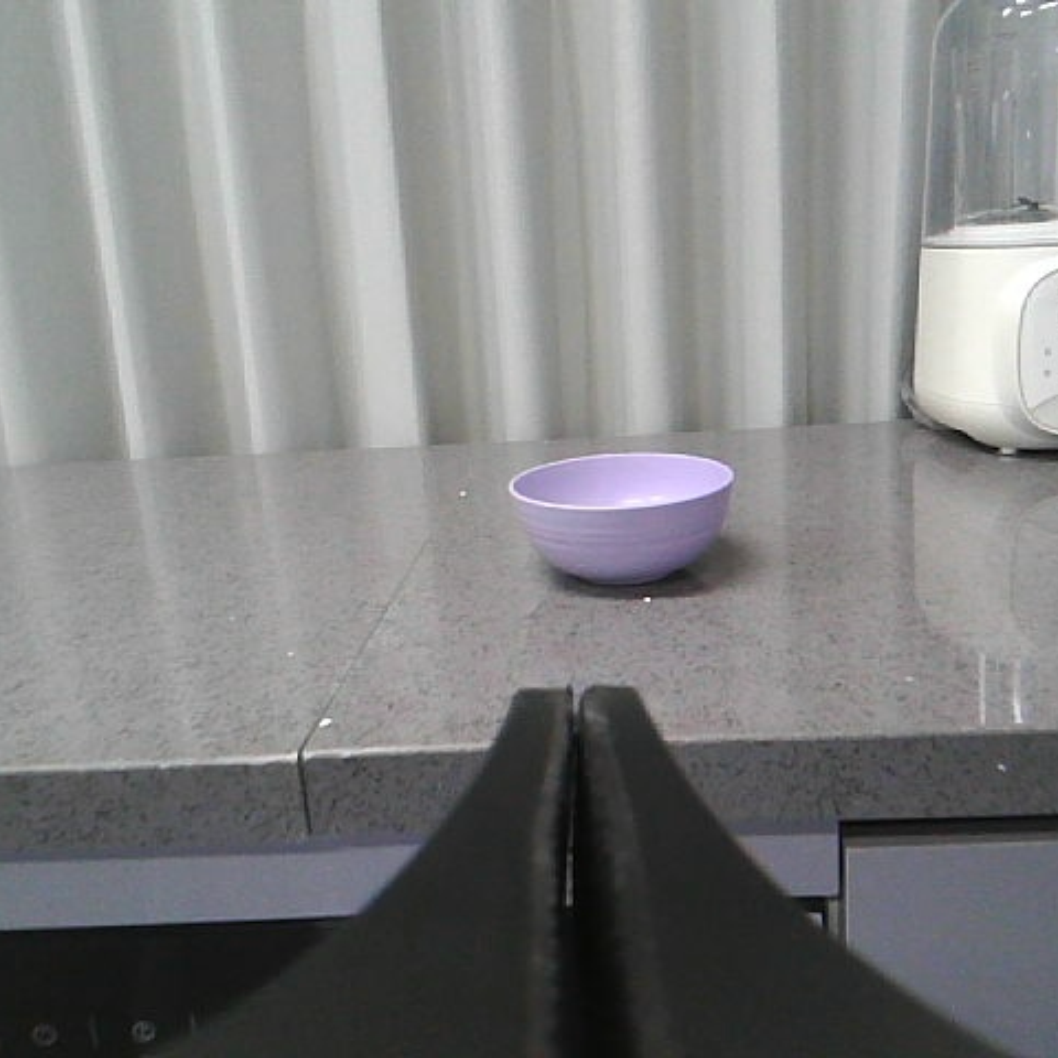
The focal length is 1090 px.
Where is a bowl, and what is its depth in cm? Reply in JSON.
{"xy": [620, 516], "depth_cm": 57.8}
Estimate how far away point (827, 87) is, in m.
1.007
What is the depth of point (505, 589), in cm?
63.4
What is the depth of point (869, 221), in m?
1.026
